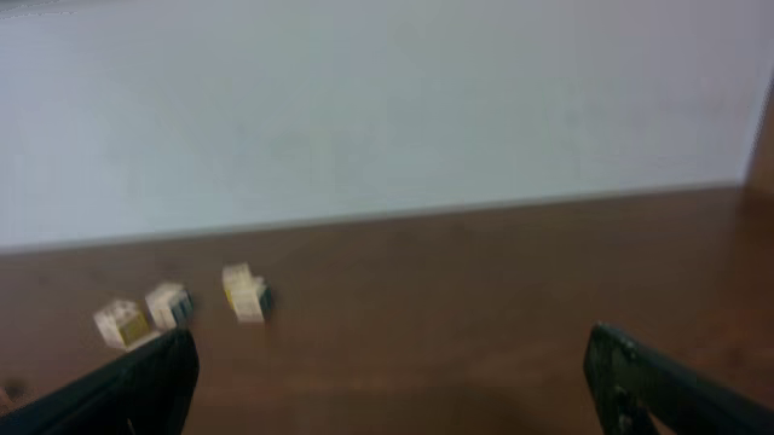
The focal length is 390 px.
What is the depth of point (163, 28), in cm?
51.7
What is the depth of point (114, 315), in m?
0.399
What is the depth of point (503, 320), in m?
0.385
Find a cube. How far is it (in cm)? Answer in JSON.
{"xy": [122, 325], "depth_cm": 39.6}
